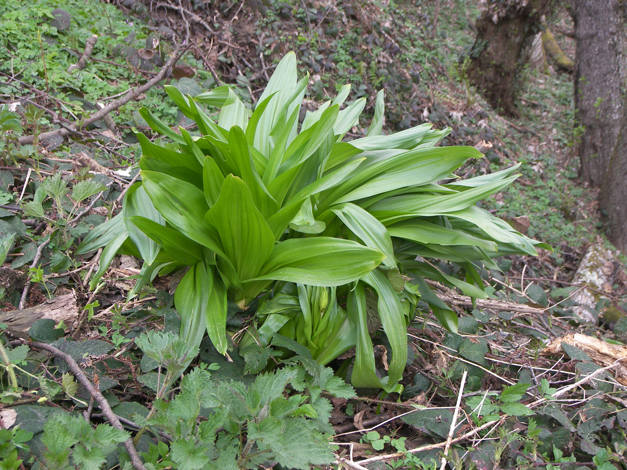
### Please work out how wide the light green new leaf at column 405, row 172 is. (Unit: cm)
7.1

